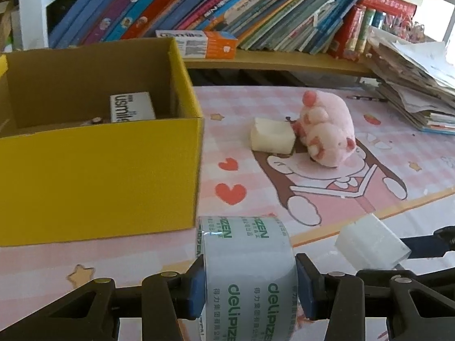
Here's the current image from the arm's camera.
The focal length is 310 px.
**Question:** Pushing the pink plush pig leftward: does that bring it nearer the image centre?
**Answer:** yes

**Question:** Scanning the photo from its right edge to its left, does the centre come after or before the white toothpaste carton seen at x=132, y=107?
**Answer:** before

